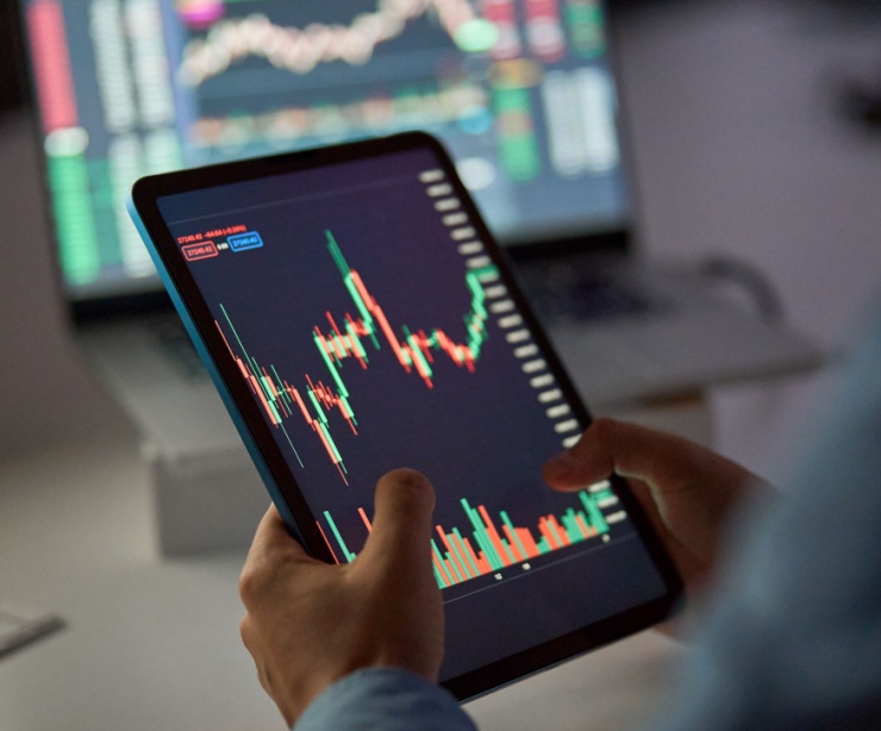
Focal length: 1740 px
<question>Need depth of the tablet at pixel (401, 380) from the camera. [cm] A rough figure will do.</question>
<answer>~76 cm.</answer>
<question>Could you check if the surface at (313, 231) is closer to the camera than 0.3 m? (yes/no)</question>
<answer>No.</answer>
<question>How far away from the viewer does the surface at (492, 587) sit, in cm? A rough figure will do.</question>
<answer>~74 cm.</answer>
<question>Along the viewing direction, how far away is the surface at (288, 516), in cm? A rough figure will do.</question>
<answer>~70 cm.</answer>
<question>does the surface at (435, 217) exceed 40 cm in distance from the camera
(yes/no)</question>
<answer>Yes.</answer>
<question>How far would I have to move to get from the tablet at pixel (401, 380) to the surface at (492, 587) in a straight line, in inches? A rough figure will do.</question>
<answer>~4 in.</answer>
